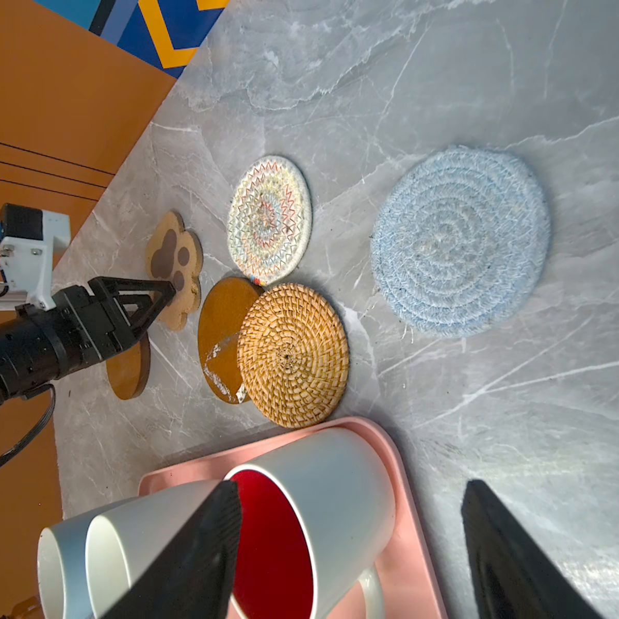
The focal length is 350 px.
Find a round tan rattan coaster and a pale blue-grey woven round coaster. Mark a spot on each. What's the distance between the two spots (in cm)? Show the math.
Round tan rattan coaster: at (294, 340), depth ≈ 27.3 cm
Pale blue-grey woven round coaster: at (462, 224), depth ≈ 20.4 cm
Gap across the image ≈ 13.2 cm
Depth gap = 27.3 − 20.4 = 6.9 cm
Distance = √(gap across the image² + depth gap²) = √(13.2² + 6.9²) = 14.9 cm
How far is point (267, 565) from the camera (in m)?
0.218
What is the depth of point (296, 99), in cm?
29.1
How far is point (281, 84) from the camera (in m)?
0.302
